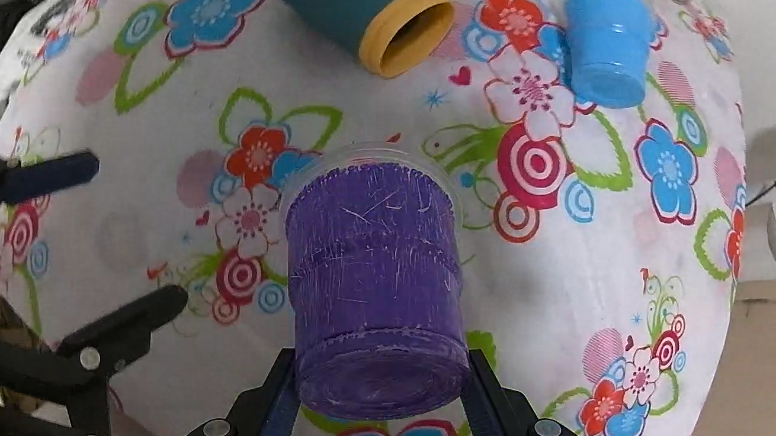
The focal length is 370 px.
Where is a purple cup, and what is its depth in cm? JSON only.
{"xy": [375, 287], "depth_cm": 9.8}
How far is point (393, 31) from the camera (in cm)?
15.6
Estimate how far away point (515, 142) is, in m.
0.205
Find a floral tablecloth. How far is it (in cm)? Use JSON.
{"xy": [216, 369], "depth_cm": 18.9}
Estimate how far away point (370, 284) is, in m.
0.099
